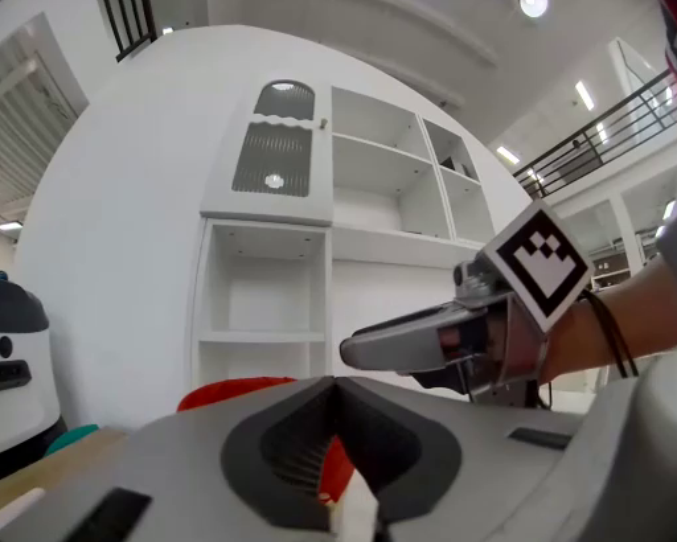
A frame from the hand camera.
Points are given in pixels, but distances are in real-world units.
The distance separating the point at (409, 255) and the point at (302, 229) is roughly 38.6 cm.
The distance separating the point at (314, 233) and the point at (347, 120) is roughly 63.8 cm.
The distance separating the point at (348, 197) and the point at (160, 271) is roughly 69.9 cm.
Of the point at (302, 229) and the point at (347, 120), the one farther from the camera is the point at (347, 120).
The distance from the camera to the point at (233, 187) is 38.9 cm.
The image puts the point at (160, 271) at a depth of 47.6 cm.
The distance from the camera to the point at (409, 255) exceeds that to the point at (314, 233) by 20.8 cm.
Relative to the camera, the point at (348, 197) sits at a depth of 75.7 cm.
